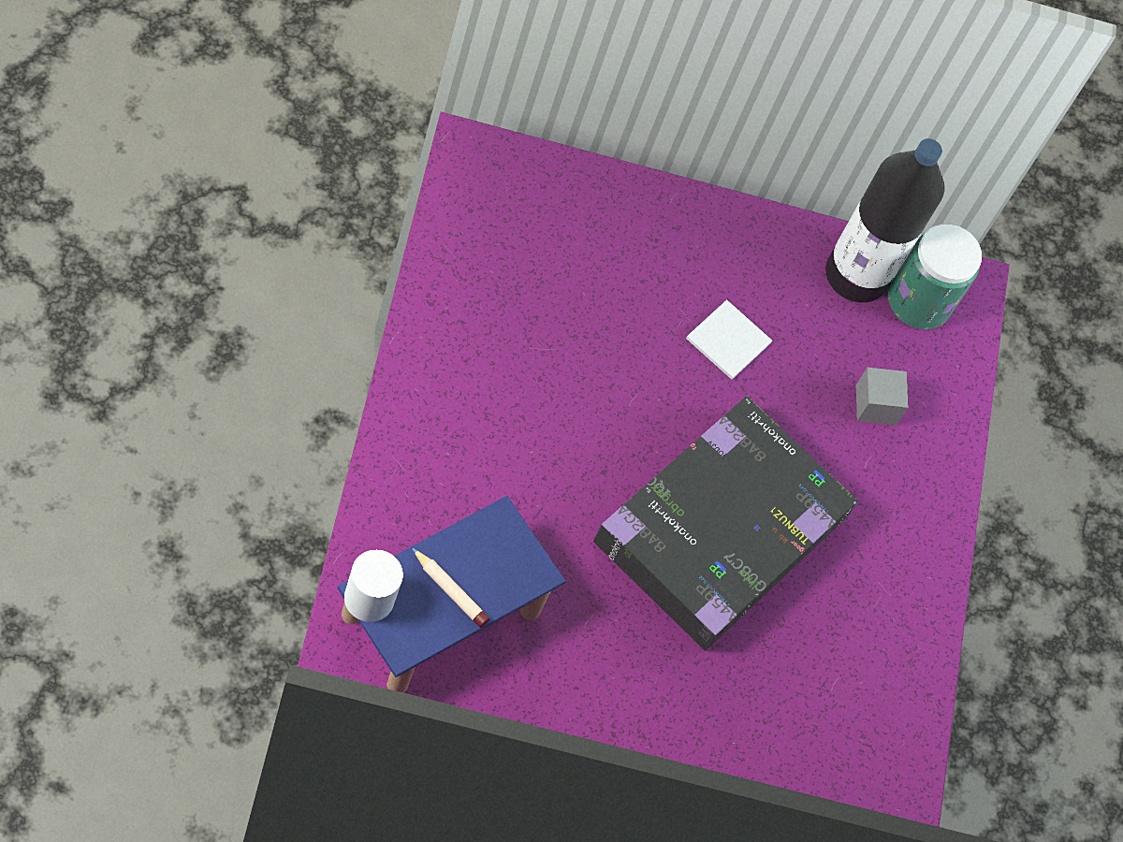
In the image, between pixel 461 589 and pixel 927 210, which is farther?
pixel 927 210

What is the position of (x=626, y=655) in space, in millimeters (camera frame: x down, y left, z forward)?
(283, -79, 3146)

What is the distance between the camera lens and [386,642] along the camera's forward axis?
299.7 centimetres

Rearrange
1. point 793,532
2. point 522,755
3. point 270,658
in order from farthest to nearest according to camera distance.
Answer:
point 270,658
point 793,532
point 522,755

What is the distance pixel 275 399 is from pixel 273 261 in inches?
10.09

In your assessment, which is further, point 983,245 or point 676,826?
point 983,245

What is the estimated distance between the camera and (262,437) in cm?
418.8

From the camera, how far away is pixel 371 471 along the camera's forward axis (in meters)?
3.191

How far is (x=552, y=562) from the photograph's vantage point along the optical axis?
308.1 cm

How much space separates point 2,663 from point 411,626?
1.153 meters

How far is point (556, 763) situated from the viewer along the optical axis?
2746 mm

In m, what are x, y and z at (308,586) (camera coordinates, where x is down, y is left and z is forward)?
(0.259, 0.397, 4.089)

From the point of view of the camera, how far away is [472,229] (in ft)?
11.061

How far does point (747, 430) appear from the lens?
3.254 m

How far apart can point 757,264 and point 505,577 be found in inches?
24.70

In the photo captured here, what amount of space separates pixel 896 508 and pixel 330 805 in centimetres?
82.6

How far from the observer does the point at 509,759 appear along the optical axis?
2760mm
